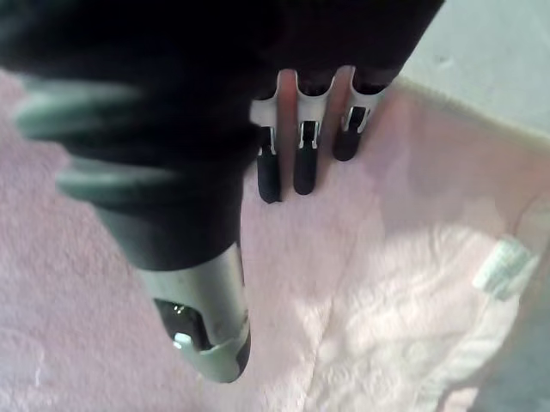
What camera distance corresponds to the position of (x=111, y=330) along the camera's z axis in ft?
0.68

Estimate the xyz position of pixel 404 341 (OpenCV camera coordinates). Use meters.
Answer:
(0.105, 0.097, 0.200)

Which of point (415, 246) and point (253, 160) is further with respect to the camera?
point (415, 246)

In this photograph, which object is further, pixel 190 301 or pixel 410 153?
pixel 410 153

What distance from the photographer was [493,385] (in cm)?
20.7

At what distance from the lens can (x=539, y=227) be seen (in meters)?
0.17

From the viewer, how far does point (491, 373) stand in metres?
0.20

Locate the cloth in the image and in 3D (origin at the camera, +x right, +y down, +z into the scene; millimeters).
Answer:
[387, 283], at (86, 49, 187)

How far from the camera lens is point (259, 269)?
188 millimetres

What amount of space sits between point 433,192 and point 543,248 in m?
0.09

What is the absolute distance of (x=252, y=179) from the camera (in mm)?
171

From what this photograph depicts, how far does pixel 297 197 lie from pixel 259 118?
0.184 ft

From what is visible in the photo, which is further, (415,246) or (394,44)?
(415,246)

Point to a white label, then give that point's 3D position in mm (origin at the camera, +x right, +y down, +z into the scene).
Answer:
(504, 266), at (166, 36, 180)

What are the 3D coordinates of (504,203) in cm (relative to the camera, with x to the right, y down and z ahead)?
(15.5, -0.8, 16.8)

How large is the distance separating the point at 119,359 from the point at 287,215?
0.603ft

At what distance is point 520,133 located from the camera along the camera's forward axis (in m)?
0.16

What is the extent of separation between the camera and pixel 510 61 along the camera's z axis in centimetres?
14.6
